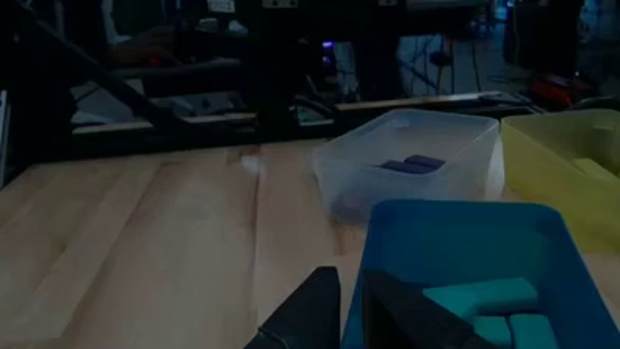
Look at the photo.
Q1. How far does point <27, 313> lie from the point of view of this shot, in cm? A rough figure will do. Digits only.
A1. 39

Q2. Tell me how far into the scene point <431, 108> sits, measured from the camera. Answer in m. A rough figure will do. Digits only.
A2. 0.81

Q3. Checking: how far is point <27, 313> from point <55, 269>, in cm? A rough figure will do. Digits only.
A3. 7

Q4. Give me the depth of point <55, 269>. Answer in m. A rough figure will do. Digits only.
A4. 0.45

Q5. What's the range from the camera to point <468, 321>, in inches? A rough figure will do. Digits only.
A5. 13

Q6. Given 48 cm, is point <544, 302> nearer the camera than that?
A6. yes

